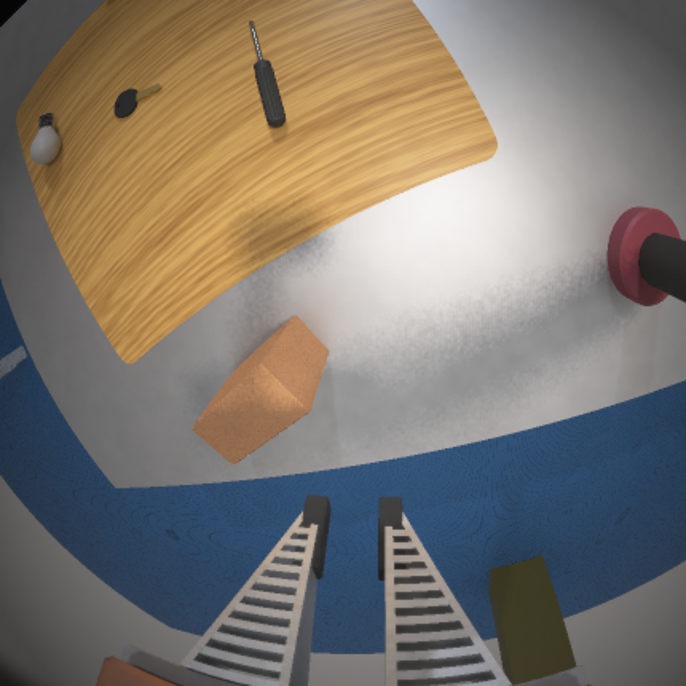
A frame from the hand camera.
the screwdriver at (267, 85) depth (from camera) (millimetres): 173
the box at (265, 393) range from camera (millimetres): 183
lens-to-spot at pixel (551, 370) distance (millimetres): 249
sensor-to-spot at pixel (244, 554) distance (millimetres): 1589
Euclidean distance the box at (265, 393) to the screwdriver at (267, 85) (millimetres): 212
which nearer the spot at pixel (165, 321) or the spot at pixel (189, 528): spot at pixel (165, 321)
